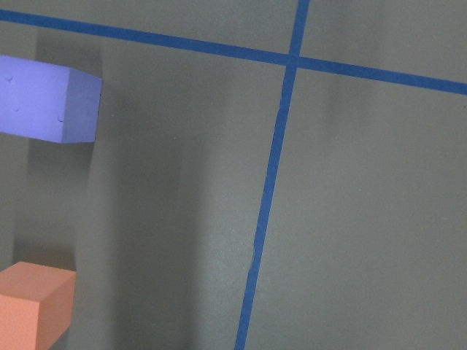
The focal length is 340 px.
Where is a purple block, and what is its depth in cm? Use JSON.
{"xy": [49, 101], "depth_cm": 26.4}
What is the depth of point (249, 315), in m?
0.34
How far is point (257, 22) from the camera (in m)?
0.31
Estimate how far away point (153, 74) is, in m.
0.32
